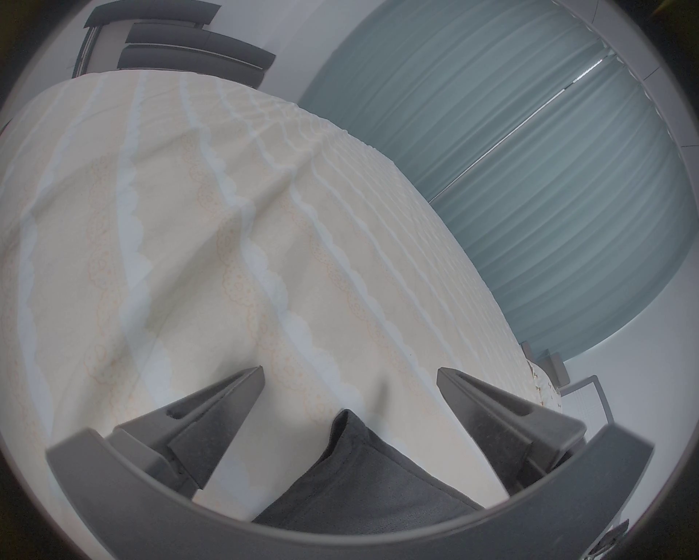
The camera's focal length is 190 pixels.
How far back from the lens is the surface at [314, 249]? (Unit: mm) 154 millimetres
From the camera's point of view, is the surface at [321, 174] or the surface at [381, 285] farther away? The surface at [321, 174]
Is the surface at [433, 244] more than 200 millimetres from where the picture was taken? Yes
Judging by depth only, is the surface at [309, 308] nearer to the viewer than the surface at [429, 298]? Yes
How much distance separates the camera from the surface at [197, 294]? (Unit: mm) 78 millimetres
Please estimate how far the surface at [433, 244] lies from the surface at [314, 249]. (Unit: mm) 392 millimetres
